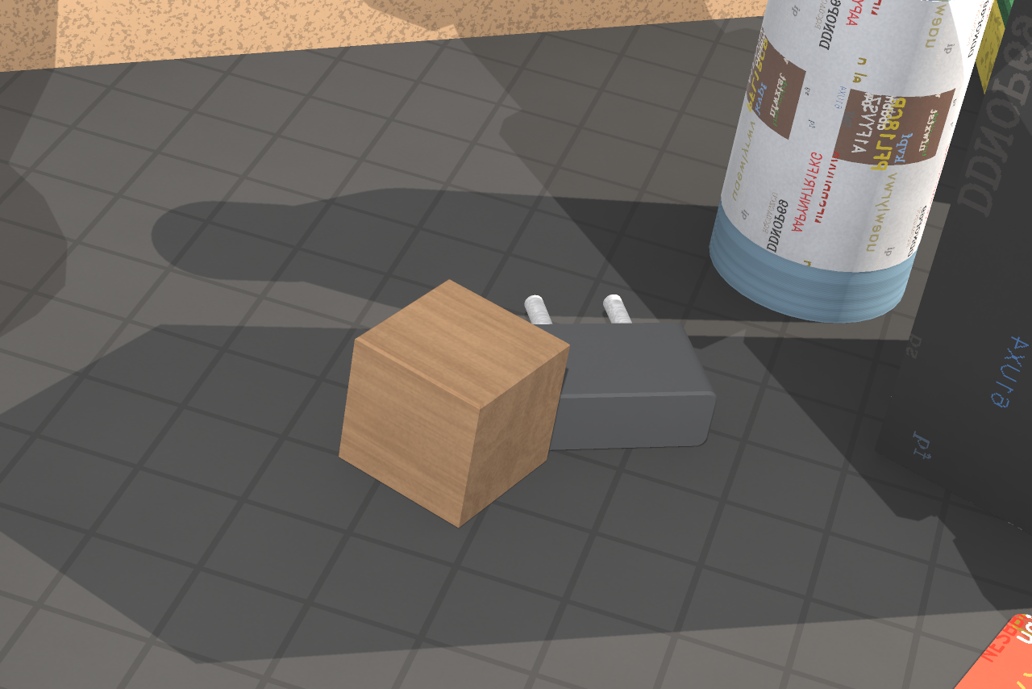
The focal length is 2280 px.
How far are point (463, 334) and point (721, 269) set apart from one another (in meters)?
0.11

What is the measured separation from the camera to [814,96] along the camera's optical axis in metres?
0.52

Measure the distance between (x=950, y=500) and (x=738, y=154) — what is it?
10.1cm

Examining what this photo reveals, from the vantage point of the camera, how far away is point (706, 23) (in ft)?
2.20

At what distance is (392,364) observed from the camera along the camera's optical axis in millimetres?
458

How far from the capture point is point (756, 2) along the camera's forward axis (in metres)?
0.68

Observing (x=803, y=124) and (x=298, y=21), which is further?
(x=298, y=21)

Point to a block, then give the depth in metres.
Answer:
(452, 401), 0.452 metres

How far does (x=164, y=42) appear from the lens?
60.1cm

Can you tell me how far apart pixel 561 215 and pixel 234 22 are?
107 millimetres

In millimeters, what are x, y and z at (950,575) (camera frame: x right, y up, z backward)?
(91, -48, -479)

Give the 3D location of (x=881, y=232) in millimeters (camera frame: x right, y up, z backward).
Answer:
(86, 26, -537)

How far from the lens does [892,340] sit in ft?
1.80

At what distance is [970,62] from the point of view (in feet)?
1.71

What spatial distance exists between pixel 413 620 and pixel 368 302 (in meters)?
0.11

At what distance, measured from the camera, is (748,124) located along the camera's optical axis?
1.769 ft

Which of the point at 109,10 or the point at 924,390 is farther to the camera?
the point at 109,10
